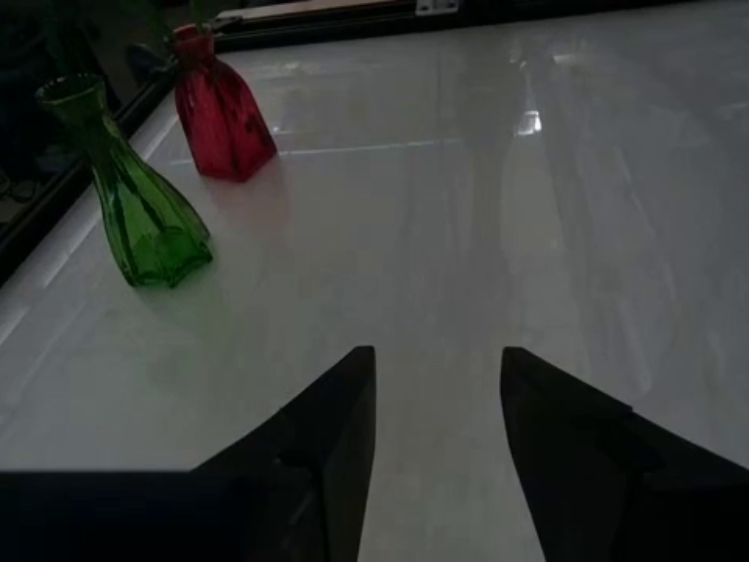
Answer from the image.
the red vase seen at (230, 139) width = 2 inches
the red vase seen at (230, 139) z distance from camera = 16 inches
